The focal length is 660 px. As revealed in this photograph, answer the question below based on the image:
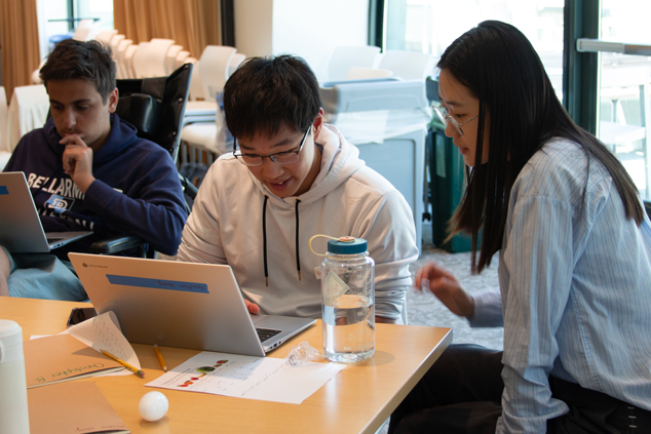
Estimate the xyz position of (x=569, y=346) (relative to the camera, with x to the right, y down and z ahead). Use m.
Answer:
(0.39, 0.21, 1.05)

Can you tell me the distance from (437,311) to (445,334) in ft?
5.45

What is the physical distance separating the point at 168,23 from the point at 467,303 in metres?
5.68

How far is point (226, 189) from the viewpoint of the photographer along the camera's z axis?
154cm

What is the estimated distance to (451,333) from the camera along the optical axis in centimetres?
119

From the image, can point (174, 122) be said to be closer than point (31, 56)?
Yes

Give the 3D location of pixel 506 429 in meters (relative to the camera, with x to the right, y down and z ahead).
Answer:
(0.29, 0.34, 1.04)

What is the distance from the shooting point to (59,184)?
6.82 feet

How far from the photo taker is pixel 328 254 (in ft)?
3.46

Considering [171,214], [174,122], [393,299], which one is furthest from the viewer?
[174,122]

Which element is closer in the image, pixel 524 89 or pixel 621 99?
pixel 524 89

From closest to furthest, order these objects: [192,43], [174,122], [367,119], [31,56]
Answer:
[174,122] < [367,119] < [192,43] < [31,56]

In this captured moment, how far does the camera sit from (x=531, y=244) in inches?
39.8

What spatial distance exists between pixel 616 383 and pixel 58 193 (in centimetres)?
169

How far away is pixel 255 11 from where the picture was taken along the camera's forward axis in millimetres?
5373

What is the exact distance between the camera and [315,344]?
1.15m

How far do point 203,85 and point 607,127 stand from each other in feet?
9.79

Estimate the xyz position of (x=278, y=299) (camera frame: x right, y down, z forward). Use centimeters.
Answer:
(-11, 19, 150)

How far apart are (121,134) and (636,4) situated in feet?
8.22

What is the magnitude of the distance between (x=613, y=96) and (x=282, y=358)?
288cm

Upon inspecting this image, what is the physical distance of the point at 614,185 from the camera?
1.05 metres

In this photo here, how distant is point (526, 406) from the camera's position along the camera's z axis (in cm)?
103

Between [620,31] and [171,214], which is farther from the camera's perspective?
[620,31]
